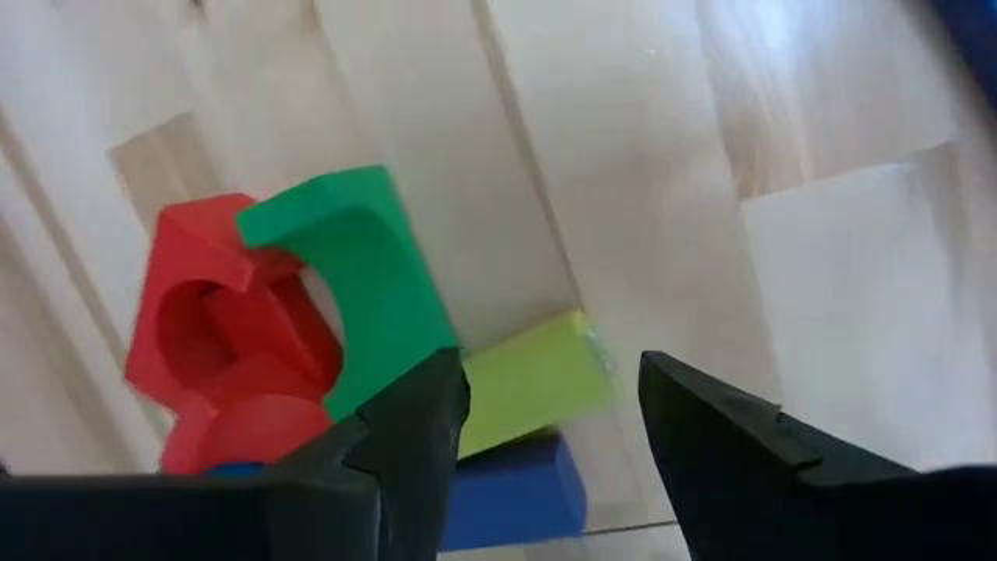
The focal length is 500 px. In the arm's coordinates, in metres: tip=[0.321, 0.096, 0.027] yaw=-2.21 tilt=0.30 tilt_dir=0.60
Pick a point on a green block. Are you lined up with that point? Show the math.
Green block: at (538, 379)
Where the gripper would land: (571, 335)
Offset right in the image ~ -0.007 m
Offset up in the image ~ -0.012 m
Image right, in the arm's axes = (cos(yaw), sin(yaw)) = (cos(-2.21), sin(-2.21)) = (-0.597, -0.803)
Image up, in the arm's axes = (-sin(yaw), cos(yaw)) = (0.803, -0.597)
Move = offset right * image right + offset up * image up = -0.007 * (-0.597, -0.803) + (-0.012) * (0.803, -0.597) = (-0.005, 0.013) m
Goal = tip + move = (0.321, 0.096) + (-0.005, 0.013) = (0.316, 0.109) m
Length of the move = sqrt((-0.005)**2 + 0.013**2) = 0.014 m
Lined up (within 0.02 m)? 0.014 < 0.02, so yes
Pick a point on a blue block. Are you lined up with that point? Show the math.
Blue block: at (517, 491)
Where the gripper would land: (571, 335)
Offset right in the image ~ -0.014 m
Offset up in the image ~ -0.049 m
Image right, in the arm's axes = (cos(yaw), sin(yaw)) = (cos(-2.21), sin(-2.21)) = (-0.597, -0.803)
Image up, in the arm's axes = (-sin(yaw), cos(yaw)) = (0.803, -0.597)
Move = offset right * image right + offset up * image up = -0.014 * (-0.597, -0.803) + (-0.049) * (0.803, -0.597) = (-0.031, 0.040) m
Goal = tip + move = (0.321, 0.096) + (-0.031, 0.040) = (0.290, 0.136) m
Length of the move = sqrt((-0.031)**2 + 0.040**2) = 0.051 m
Lined up (within 0.02 m)? 0.051 >= 0.02, so no
